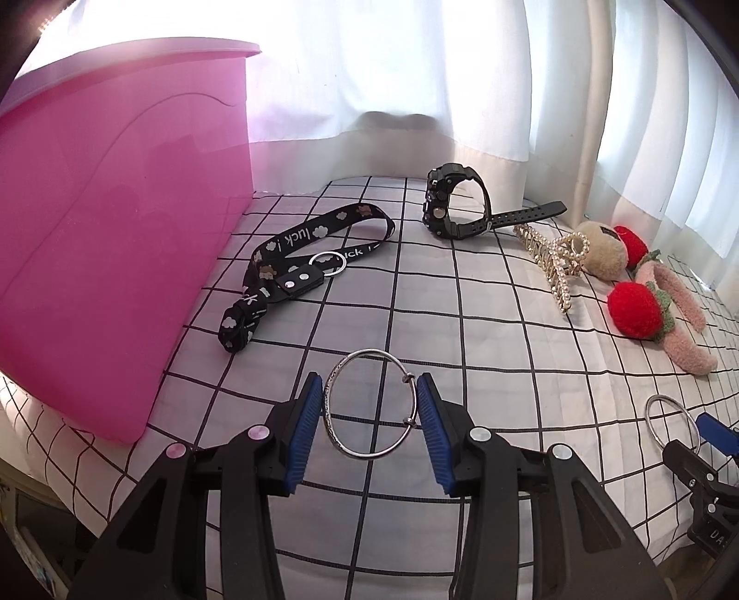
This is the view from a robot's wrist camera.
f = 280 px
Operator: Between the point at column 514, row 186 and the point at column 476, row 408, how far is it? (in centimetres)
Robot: 23.7 centimetres
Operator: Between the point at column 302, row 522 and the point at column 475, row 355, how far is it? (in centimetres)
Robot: 13.5 centimetres
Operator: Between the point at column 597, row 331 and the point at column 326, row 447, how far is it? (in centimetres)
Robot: 21.7 centimetres
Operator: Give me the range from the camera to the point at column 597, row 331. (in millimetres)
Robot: 174 millimetres
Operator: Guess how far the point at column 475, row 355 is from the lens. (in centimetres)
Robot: 16.4 centimetres
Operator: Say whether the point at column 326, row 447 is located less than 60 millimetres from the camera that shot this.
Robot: nope
